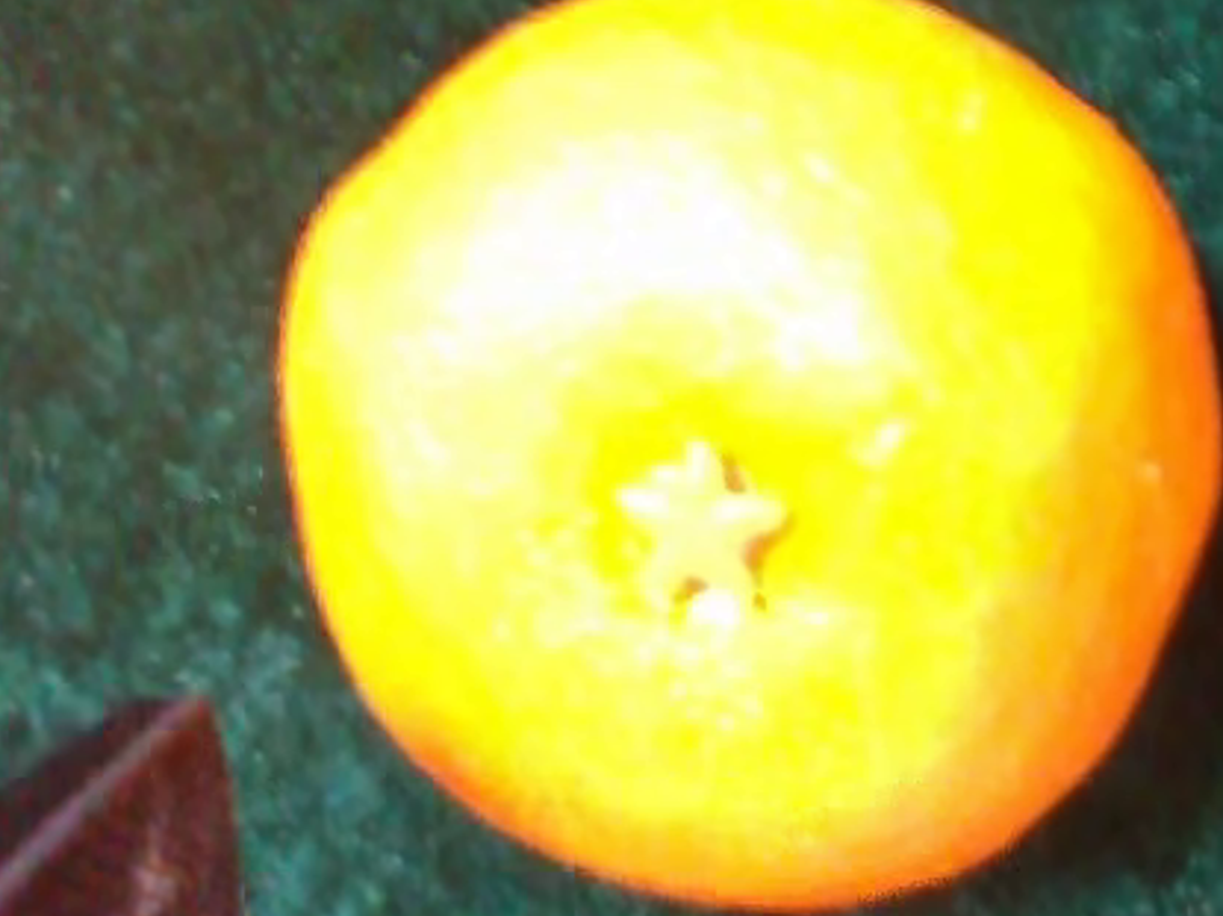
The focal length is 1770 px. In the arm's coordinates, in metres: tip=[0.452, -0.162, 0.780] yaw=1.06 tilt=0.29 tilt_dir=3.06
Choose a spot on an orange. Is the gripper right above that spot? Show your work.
Orange: at (755, 419)
Going straight down, the gripper lands at: (927, 780)
Gap right in the image ~ -0.012 m
Gap up in the image ~ 0.027 m
Image right, in the arm's axes = (cos(yaw), sin(yaw)) = (cos(1.06), sin(1.06)) = (0.489, 0.872)
Image up, in the arm's axes = (-sin(yaw), cos(yaw)) = (-0.872, 0.489)
Move = gap right * image right + gap up * image up = -0.012 * (0.489, 0.872) + 0.027 * (-0.872, 0.489) = (-0.029, 0.003) m
Target = tip + move = (0.452, -0.162) + (-0.029, 0.003) = (0.423, -0.159) m
Length of the move = sqrt((-0.029)**2 + 0.003**2) = 0.029 m
Lined up (within 0.02 m)? 0.029 >= 0.02, so no
